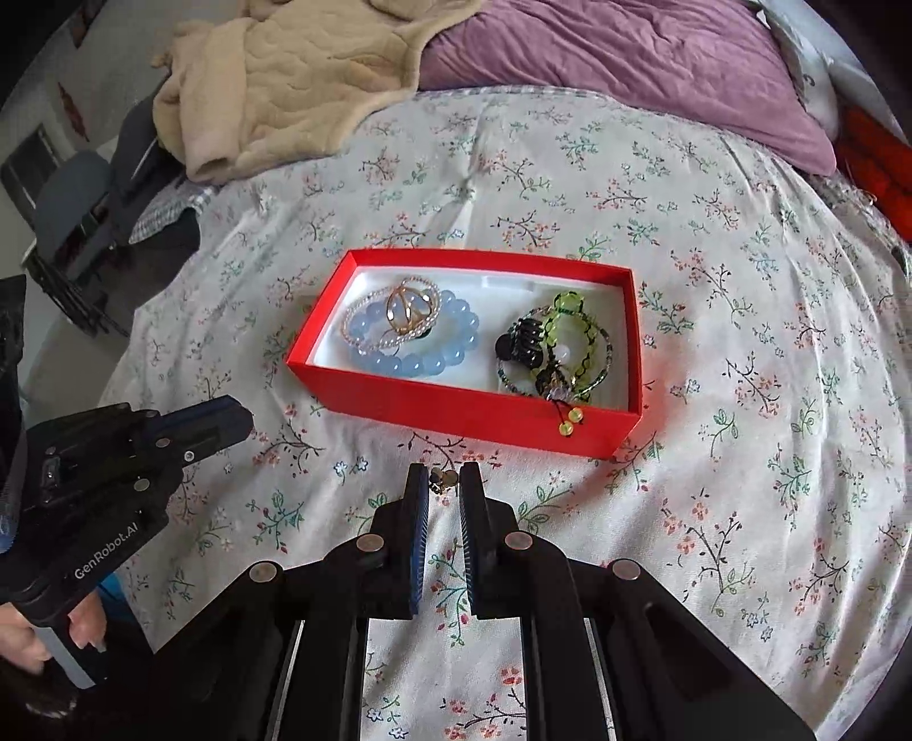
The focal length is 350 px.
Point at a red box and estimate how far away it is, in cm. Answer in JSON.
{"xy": [483, 415], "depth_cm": 16.9}
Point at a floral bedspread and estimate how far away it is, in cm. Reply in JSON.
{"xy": [698, 500], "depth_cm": 15.1}
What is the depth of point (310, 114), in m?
0.457
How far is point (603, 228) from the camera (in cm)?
26.0
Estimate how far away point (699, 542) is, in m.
0.141
